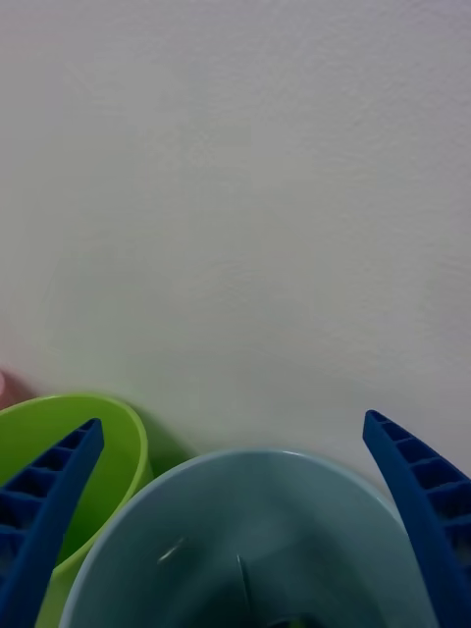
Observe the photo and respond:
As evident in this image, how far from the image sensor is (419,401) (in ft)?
0.645

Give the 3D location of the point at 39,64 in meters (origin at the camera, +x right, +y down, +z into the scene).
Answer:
(-0.104, -0.138, 0.208)

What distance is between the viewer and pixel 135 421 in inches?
10.95

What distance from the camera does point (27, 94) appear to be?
220 millimetres

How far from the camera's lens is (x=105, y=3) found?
17.8cm

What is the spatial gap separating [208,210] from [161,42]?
0.256 ft

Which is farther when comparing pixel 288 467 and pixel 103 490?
pixel 103 490

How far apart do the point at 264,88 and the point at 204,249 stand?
84 millimetres

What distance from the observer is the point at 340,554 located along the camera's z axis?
234 millimetres

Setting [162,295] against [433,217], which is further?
[162,295]

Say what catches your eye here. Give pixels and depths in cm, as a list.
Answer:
- light blue bin (255, 530): 25.4 cm

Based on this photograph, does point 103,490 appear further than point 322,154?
Yes

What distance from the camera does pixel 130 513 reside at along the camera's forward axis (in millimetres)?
212

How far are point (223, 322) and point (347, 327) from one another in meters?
0.074

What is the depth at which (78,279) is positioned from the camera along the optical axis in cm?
27.5

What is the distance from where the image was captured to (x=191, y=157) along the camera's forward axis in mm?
194

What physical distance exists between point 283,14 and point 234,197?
7.6 cm

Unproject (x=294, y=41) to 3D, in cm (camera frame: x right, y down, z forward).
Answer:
(2.5, -11.0, 15.2)
